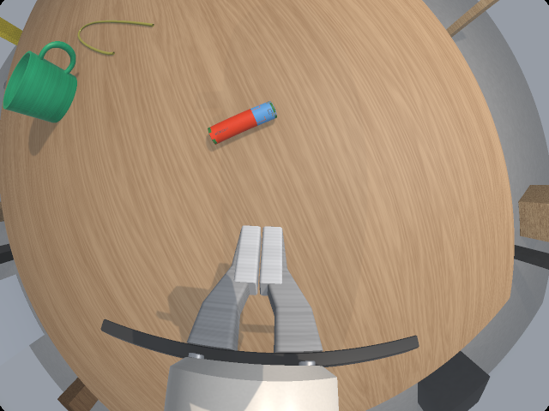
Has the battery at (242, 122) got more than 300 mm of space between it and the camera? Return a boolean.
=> false
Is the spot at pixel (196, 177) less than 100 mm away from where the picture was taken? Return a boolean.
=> false
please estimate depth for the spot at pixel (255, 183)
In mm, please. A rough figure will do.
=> 202
